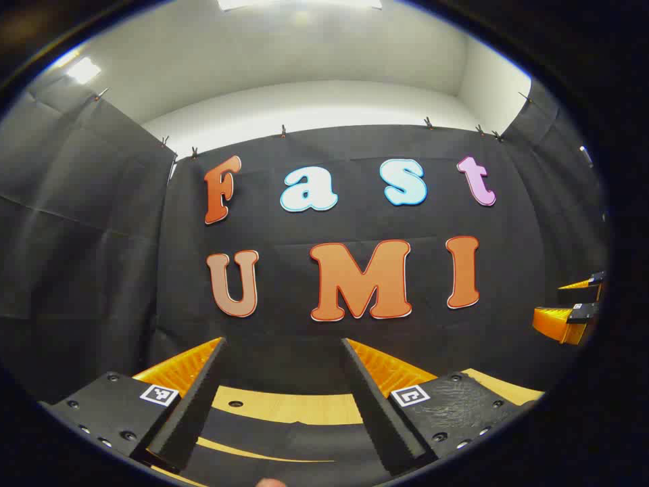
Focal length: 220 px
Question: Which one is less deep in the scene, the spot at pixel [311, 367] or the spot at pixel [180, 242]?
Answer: the spot at pixel [311, 367]

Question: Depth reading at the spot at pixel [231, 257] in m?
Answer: about 0.964 m

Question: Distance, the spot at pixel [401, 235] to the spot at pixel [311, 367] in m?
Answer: about 0.720 m

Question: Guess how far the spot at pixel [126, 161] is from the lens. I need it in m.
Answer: about 0.755 m

